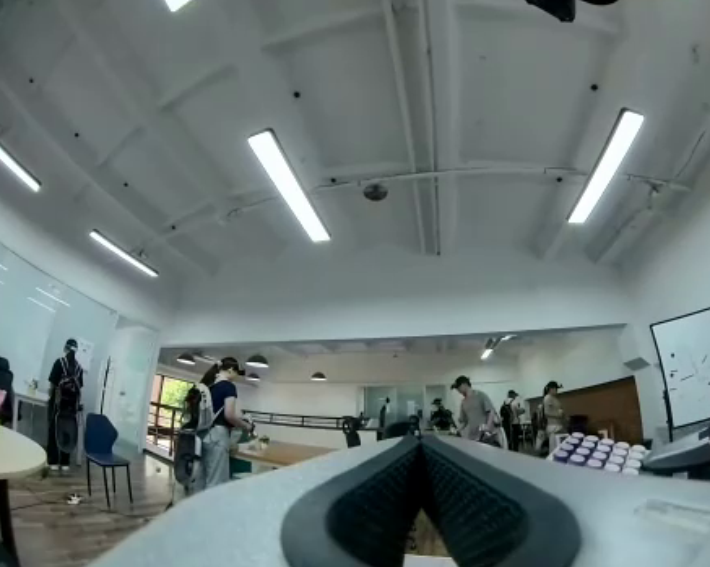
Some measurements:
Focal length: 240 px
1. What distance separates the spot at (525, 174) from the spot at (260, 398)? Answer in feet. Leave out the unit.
23.4
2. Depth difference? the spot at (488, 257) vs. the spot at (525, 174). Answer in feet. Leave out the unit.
3.1
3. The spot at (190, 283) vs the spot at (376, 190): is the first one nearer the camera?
no
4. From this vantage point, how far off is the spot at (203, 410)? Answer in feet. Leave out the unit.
6.1
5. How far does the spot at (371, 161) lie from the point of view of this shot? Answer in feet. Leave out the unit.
8.3
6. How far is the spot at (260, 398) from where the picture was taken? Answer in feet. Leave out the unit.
19.7
